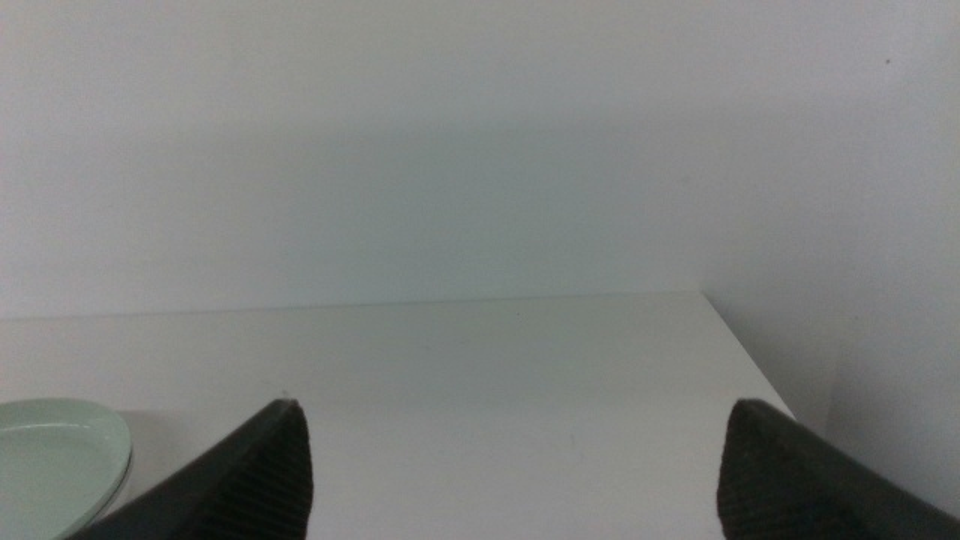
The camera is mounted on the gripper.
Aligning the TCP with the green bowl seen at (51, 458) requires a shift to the left.
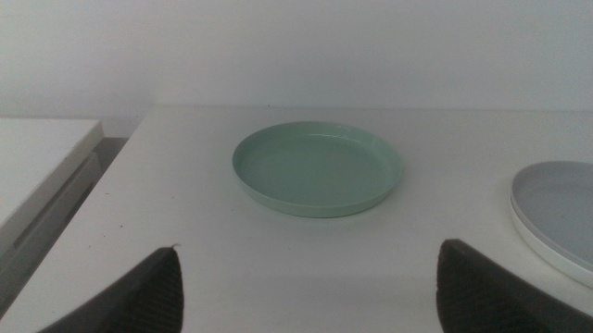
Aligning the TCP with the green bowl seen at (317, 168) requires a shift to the right.
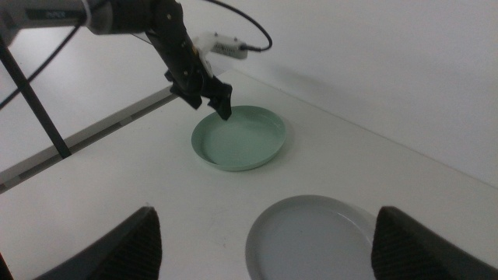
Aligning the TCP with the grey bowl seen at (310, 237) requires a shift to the right.
